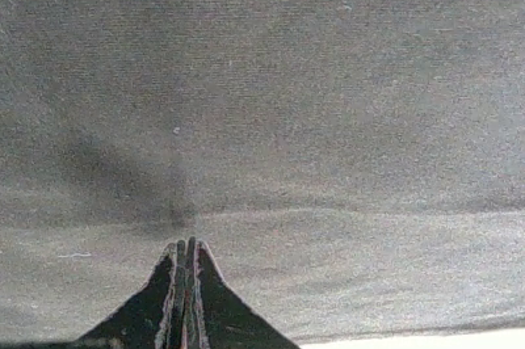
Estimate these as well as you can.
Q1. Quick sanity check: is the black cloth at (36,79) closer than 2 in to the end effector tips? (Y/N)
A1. N

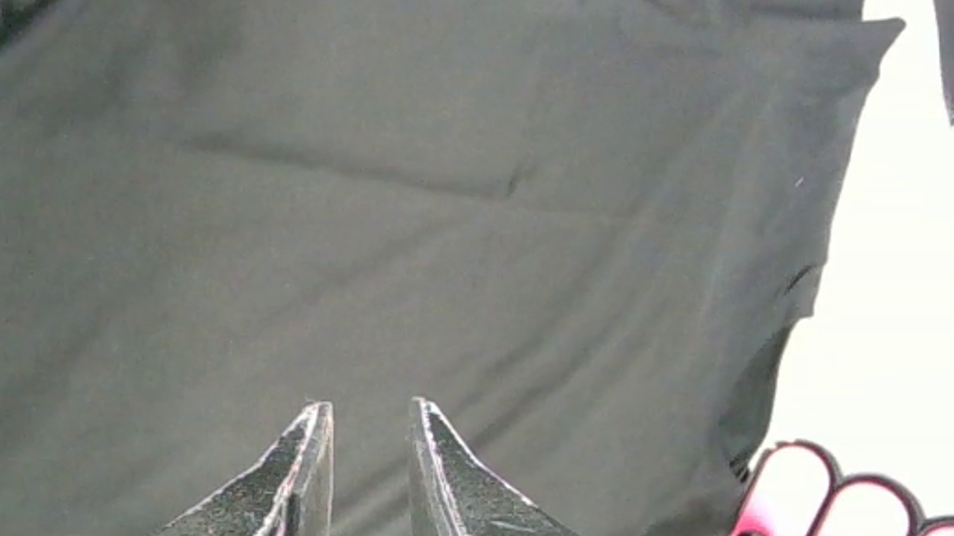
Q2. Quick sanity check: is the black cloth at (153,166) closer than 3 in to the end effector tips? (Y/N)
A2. N

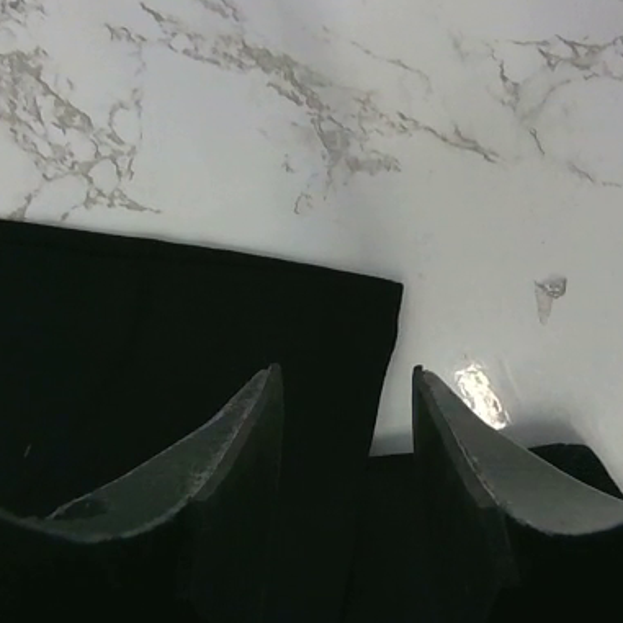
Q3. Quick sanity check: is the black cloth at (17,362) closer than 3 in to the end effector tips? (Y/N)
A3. N

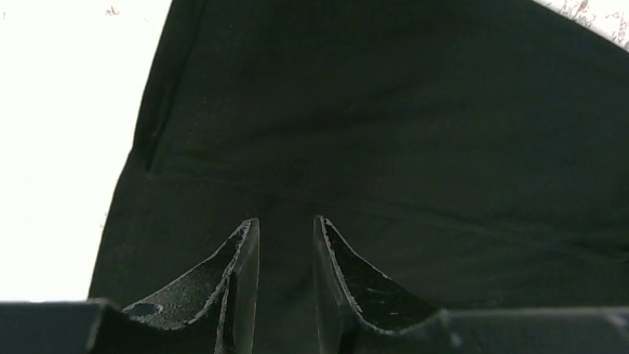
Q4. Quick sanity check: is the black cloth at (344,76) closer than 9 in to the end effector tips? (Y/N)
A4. Y

